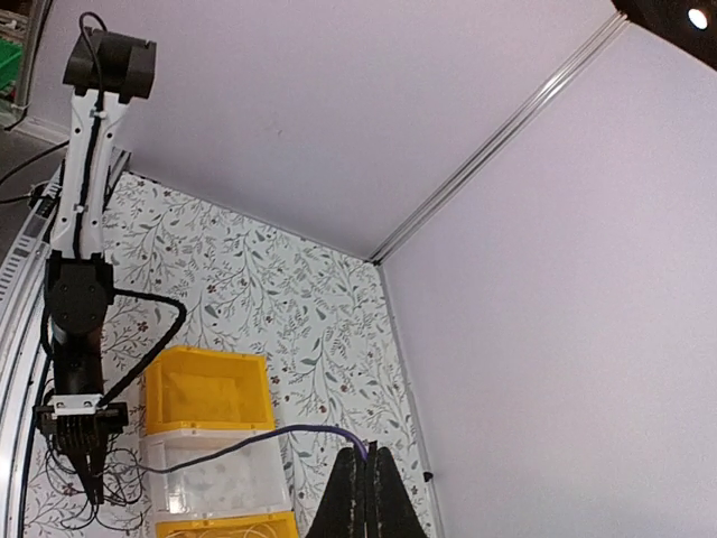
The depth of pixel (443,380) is 79.7 centimeters.
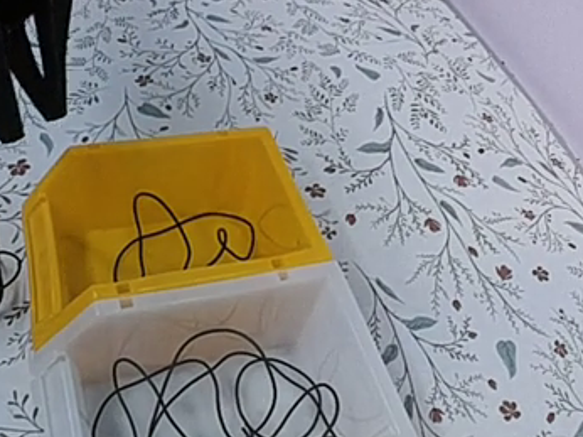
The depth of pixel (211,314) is 31.3 centimeters.
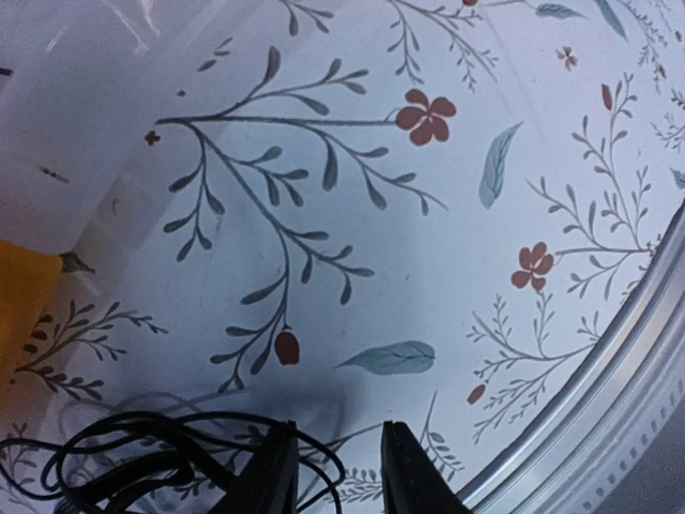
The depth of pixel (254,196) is 9.4 centimeters.
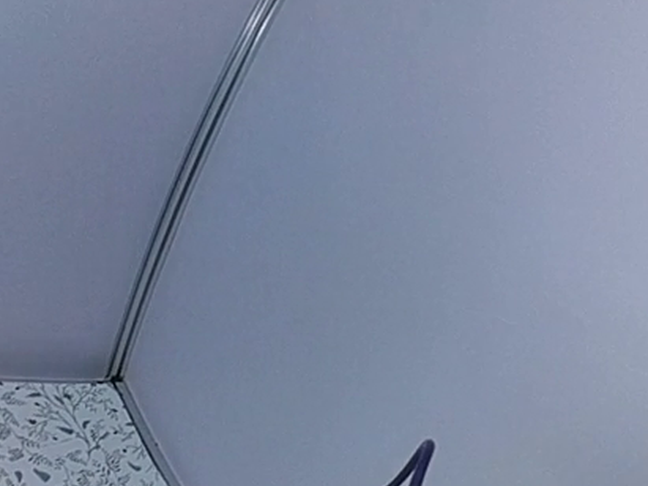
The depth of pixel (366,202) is 65.0 centimeters.
